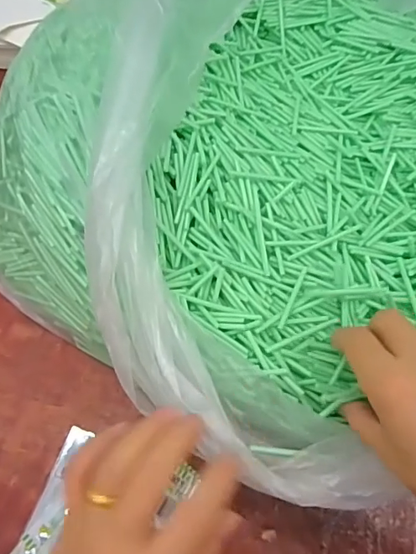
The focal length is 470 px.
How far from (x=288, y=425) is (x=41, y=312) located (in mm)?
234

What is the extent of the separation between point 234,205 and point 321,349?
0.13 meters

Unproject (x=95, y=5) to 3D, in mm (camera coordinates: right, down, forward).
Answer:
(-111, -267, 445)

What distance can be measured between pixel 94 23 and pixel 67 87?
0.09m

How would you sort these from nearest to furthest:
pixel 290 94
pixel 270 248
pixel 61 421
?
pixel 270 248 → pixel 61 421 → pixel 290 94

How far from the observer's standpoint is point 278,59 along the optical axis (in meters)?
0.47

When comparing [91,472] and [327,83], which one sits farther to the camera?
[327,83]

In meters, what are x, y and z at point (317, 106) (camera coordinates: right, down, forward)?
(0.102, -0.162, 0.442)

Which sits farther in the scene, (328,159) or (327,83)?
(327,83)

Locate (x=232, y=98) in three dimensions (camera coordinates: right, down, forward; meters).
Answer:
(0.022, -0.166, 0.429)

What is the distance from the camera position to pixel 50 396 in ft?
1.36

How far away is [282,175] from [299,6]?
0.22 meters

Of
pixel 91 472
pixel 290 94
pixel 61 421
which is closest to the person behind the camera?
pixel 91 472

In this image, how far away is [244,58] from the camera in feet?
1.50

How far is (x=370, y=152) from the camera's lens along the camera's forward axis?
0.42m

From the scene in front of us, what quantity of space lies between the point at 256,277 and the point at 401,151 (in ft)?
0.59

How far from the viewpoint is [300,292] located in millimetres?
355

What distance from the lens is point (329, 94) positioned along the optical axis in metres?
0.45

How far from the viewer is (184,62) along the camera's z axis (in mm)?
361

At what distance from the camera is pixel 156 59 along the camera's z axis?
1.154 feet

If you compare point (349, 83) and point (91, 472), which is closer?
point (91, 472)

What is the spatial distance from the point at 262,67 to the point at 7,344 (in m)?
0.36

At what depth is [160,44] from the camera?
0.36 m
